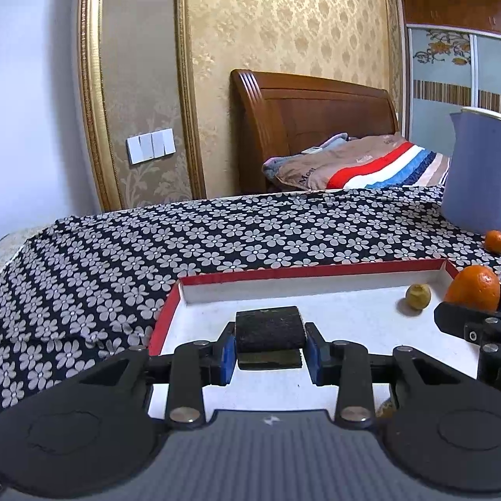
Work out how long the dark block at (274, 329) is. In inches, please.
Answer:
1.3 inches
Nearer to camera: the dark block at (274, 329), or the small yellow-green fruit?
Answer:
the dark block
